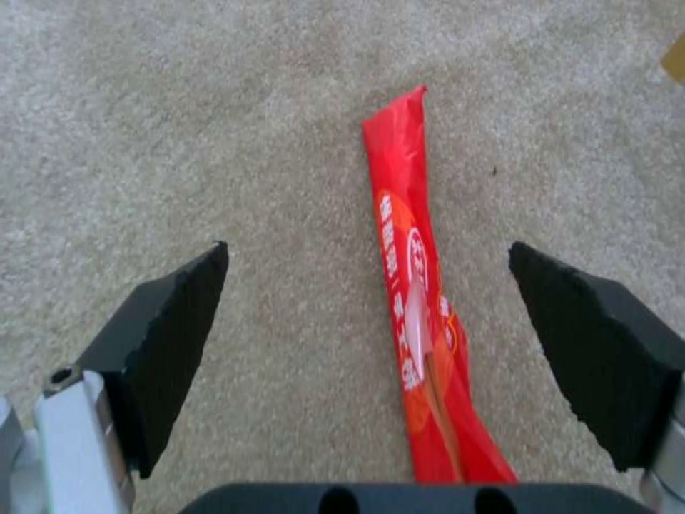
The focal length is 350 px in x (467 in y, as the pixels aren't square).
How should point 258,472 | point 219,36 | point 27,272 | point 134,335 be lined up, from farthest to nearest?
point 219,36 > point 27,272 > point 258,472 > point 134,335

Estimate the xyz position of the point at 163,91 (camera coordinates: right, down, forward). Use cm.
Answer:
(-14.5, -10.0, 27.6)

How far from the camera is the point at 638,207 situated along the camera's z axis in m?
0.256

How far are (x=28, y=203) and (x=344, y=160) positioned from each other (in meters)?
0.222

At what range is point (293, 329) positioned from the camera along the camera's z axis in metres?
0.214

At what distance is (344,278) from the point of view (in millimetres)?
227

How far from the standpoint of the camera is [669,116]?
28.9 cm

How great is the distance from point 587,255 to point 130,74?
366mm

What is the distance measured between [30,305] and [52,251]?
2.8 centimetres

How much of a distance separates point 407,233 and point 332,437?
0.100 metres

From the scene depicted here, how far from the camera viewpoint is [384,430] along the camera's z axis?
19.8cm

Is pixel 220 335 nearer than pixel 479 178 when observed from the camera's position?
Yes

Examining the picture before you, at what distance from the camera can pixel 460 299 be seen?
238 mm

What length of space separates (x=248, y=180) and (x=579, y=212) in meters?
0.244

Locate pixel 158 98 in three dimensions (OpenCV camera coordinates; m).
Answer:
(-0.148, -0.094, 0.273)

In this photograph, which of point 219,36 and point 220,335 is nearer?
point 220,335

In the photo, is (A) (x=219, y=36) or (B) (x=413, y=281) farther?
(A) (x=219, y=36)

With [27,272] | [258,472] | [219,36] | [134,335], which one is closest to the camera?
[134,335]

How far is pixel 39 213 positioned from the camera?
0.234 m

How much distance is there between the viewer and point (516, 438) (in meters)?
0.209

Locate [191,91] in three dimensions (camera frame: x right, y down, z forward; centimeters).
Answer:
(-12.3, -10.0, 27.7)

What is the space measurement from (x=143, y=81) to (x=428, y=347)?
0.270 metres

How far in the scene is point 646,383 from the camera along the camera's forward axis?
0.072 metres
